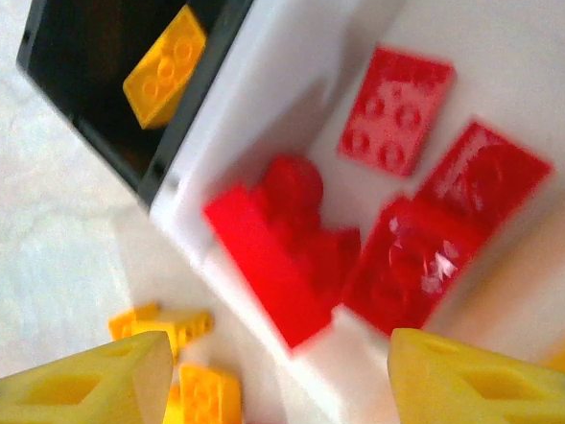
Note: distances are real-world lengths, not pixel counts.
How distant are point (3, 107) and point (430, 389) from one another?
1.404 ft

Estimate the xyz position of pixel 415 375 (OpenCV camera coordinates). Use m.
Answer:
(0.027, 0.033, 0.078)

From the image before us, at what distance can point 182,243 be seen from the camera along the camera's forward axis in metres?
0.161

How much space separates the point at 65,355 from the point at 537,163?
1.239 feet

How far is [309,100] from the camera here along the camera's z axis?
158 mm

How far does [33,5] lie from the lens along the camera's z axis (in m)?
0.174

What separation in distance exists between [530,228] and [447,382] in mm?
112

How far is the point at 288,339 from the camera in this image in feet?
0.432

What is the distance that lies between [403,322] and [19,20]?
393 mm

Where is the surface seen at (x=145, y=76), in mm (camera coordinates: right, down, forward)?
(-81, -80, 217)

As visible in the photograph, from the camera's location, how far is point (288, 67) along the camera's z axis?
133 mm

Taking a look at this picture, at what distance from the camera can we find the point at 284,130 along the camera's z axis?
16.0 cm

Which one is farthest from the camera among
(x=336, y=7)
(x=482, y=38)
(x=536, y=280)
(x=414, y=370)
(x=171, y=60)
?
(x=171, y=60)

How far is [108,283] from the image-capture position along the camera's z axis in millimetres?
291

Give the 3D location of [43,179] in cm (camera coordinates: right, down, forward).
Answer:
(-21.1, -2.8, 32.5)

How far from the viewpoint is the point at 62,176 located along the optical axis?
0.310m

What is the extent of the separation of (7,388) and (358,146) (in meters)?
0.140

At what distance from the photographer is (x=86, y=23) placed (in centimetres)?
18.8

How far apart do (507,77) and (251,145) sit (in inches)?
4.13

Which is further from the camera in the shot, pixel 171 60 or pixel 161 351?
pixel 171 60

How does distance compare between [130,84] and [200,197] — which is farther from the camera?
[130,84]

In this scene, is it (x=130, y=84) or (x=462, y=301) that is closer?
(x=462, y=301)

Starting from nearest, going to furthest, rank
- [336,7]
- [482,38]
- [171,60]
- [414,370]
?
[414,370]
[336,7]
[482,38]
[171,60]
